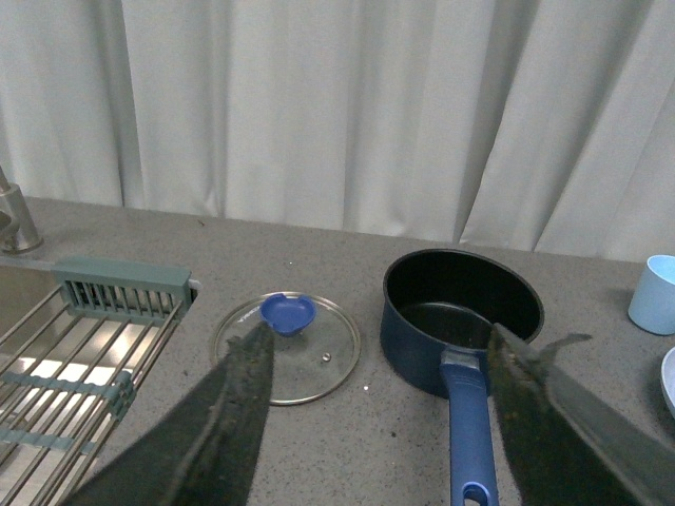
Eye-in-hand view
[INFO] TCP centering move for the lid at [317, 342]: 3.2 centimeters to the left, 26.8 centimeters down
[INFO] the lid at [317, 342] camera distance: 50.0 centimeters
